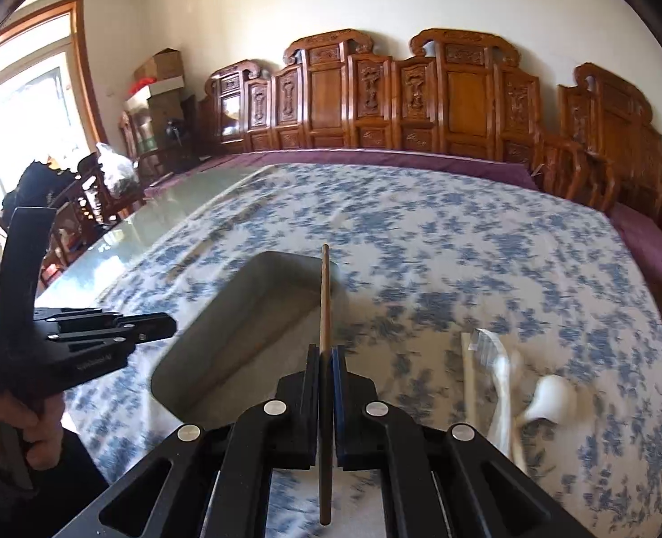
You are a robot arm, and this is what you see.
point (492, 149) vs point (248, 435), which is further away
Reply in plain English.
When point (492, 149) and point (248, 435) are compared by camera distance, the farther is point (492, 149).
Please tell me the depth of point (312, 106) as seen from the camera. Give it in mm. Reply in plain English.
By my estimate, point (312, 106) is 1313 mm from the camera.
Give me the direct distance from point (248, 435) to point (516, 450). Give it in mm. Reply in plain English.
A straight line from point (248, 435) to point (516, 450) would be 210 mm long.
Tell me if point (274, 240) is farther away than point (399, 67).
no
Point (516, 450) nearer to the lens than point (301, 65)?
yes
